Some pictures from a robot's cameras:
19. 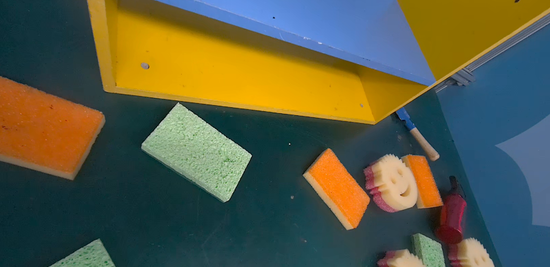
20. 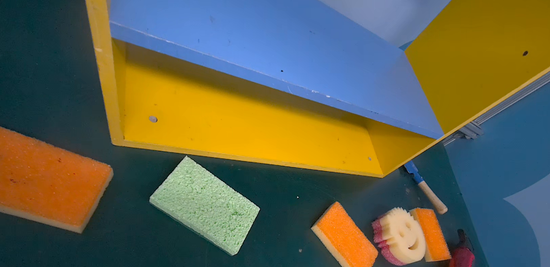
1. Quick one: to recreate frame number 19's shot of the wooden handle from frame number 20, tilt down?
Yes
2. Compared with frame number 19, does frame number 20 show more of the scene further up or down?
Up
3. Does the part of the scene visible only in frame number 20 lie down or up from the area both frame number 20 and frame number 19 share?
Up
